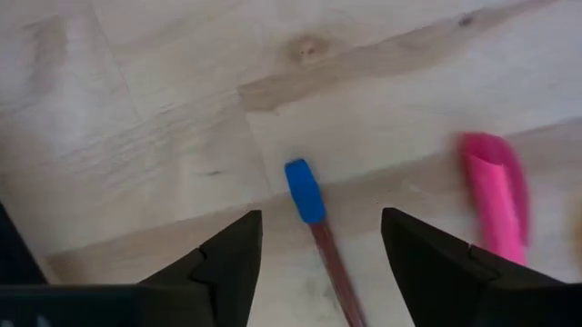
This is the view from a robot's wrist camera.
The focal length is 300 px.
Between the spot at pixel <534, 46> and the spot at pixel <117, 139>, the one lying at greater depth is the spot at pixel <117, 139>.
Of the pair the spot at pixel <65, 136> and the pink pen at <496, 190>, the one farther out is the spot at pixel <65, 136>.
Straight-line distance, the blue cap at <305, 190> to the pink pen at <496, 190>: 81 millimetres.
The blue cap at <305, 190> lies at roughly 136 millimetres from the camera.
